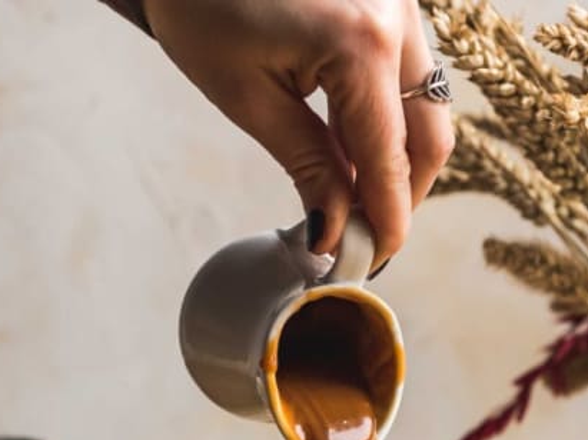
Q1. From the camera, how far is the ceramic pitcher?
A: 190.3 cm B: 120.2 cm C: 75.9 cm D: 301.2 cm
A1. C

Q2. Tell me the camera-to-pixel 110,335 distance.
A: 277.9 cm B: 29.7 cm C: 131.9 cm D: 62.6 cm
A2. C

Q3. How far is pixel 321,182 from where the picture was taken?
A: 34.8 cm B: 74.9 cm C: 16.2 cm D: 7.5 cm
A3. B

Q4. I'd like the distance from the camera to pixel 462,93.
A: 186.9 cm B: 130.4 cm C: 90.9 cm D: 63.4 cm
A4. B

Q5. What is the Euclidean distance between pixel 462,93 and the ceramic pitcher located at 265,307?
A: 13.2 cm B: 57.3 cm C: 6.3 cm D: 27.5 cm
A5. B

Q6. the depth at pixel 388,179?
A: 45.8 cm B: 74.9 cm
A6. B

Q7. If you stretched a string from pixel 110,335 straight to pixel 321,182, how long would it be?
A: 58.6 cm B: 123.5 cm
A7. A

